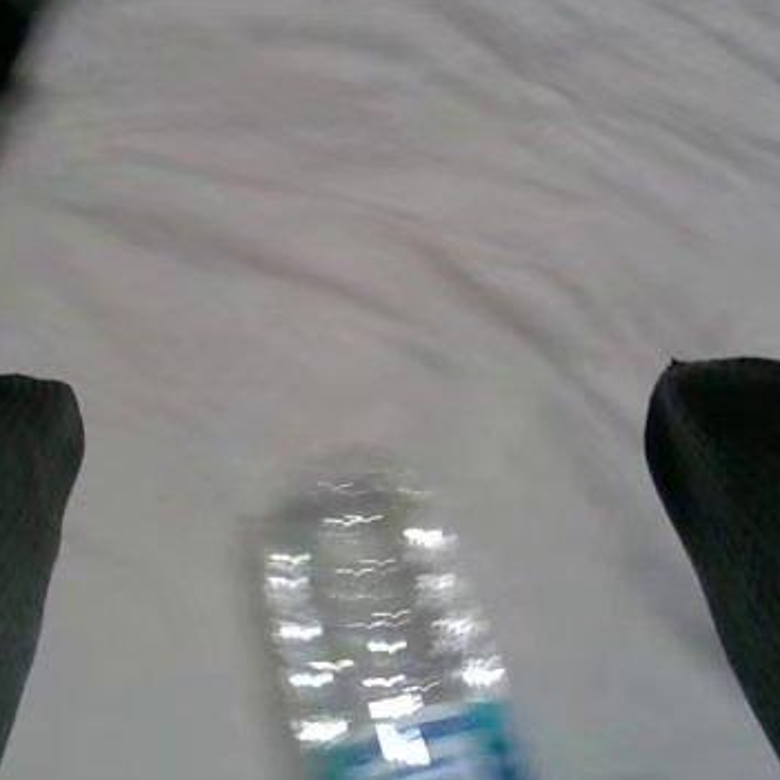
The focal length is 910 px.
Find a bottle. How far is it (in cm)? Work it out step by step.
Pixel: (401, 690)
Edge pixels: (283, 713), (495, 652)
Apparent span = sqrt((495 - 283)**2 + (713 - 652)**2) = 221 px
Actual span ~ 6.2 cm
Depth = focal length * actual span / apparent span = 910 * 6.2 / 221 = 25.5 cm
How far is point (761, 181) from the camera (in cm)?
37.0
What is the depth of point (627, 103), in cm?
40.2
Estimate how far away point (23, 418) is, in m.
0.084
